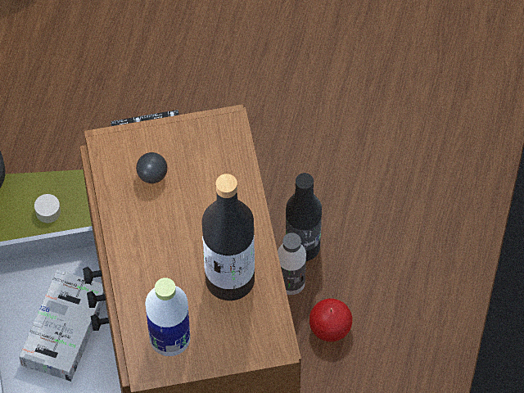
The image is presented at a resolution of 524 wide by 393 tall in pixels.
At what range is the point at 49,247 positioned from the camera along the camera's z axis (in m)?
3.786

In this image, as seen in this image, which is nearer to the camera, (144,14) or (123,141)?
(123,141)

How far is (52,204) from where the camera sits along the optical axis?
3837mm

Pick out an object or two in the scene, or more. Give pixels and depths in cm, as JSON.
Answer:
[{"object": "bottle", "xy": [304, 215], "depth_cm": 367.7}]

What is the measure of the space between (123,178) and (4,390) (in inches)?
17.80

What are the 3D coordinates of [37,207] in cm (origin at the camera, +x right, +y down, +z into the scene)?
(-38.8, 1.9, 383.4)

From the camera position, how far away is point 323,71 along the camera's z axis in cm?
399.3

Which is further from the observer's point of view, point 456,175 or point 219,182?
point 456,175

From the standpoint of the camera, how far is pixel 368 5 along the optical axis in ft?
13.325

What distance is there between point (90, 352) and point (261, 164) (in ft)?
1.528

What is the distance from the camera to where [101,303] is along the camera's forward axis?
12.253ft

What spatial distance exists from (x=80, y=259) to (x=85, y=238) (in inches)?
1.56

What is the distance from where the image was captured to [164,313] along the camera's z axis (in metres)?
3.225

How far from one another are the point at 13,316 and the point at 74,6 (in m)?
0.638

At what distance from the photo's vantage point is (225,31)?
4035 millimetres

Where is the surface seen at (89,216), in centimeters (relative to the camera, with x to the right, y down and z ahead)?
(-29.9, 3.5, 385.3)

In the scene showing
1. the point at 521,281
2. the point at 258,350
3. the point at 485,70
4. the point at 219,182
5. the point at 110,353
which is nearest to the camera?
the point at 219,182

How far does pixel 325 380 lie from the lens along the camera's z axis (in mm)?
3703
